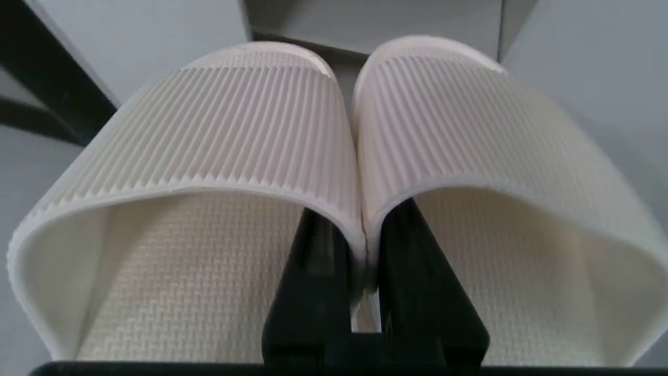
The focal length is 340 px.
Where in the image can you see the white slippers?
[209, 146]

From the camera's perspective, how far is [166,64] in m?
0.424

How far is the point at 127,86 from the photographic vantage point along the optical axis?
0.475 meters

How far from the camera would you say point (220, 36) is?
37.4cm
